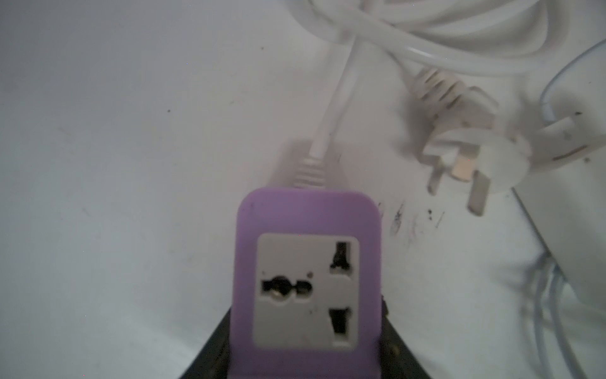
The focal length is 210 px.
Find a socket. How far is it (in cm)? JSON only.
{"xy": [306, 299], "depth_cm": 6.3}
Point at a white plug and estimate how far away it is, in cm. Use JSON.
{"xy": [480, 147], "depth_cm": 8.4}
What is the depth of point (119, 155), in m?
0.099
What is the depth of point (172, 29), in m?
0.104
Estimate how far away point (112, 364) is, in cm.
9.3
